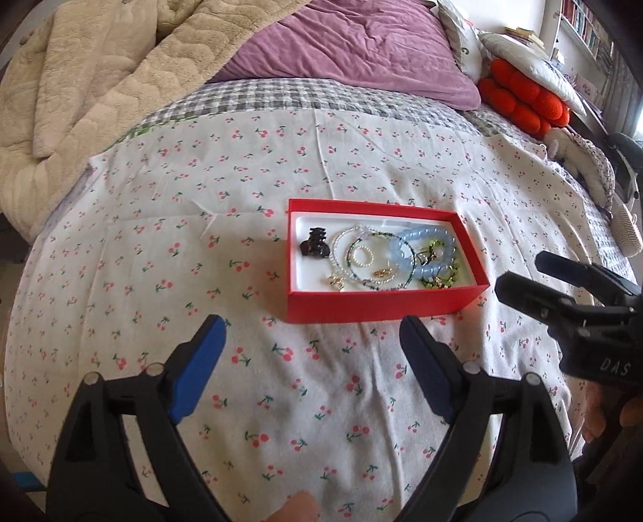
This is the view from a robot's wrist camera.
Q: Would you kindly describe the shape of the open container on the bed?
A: It is a shallow rectangular box.
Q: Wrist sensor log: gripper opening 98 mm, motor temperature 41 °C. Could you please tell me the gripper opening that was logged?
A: 98 mm
Q: Jaw opening for the black hair clip at (314, 242), in cm?
A: Just about 2.2 cm.
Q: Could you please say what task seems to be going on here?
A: Handling or sorting jewellery
Q: Calculate the distance from the black hair clip at (314, 242) to the red box at (382, 303). In cm, please.
A: 7.1 cm or so.
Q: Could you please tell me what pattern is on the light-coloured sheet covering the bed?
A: It has a scattered print of small red cherry-like motifs with green details.
